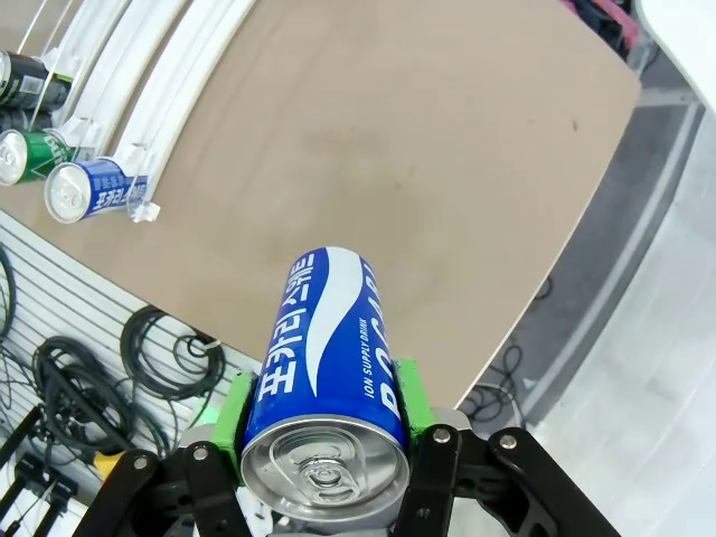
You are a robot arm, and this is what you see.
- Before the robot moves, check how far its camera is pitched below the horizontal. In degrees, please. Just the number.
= 74
